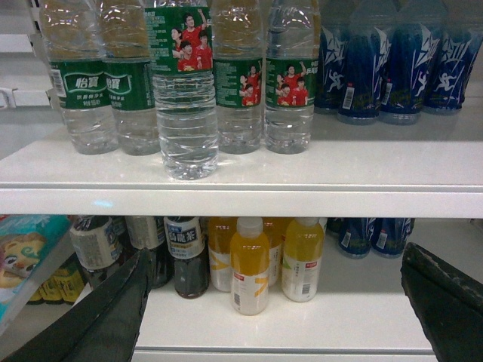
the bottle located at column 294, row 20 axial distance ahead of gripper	301 mm
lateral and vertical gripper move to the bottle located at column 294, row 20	right 39 mm; up 64 mm
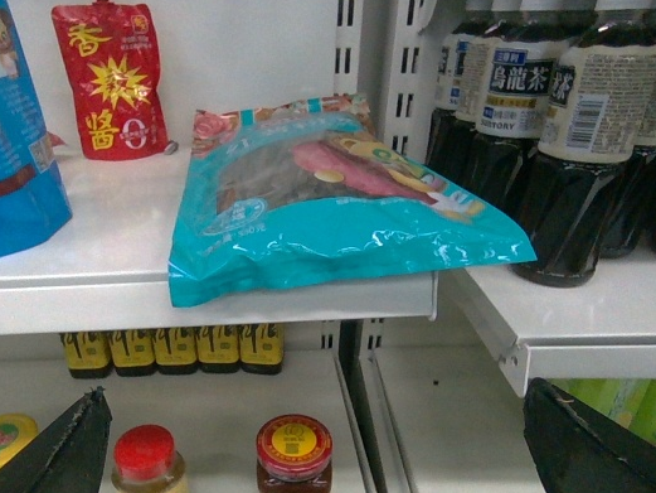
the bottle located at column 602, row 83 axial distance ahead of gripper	281 mm
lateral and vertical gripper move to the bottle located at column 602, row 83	right 215 mm; up 23 mm
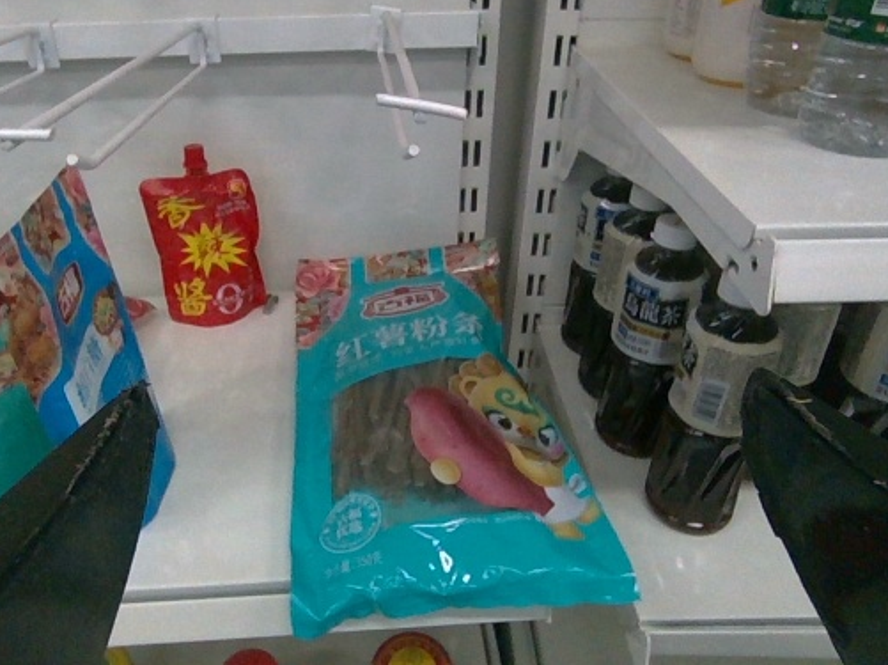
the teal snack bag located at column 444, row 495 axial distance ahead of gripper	228 mm
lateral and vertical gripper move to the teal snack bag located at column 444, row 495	right 34 mm; down 282 mm
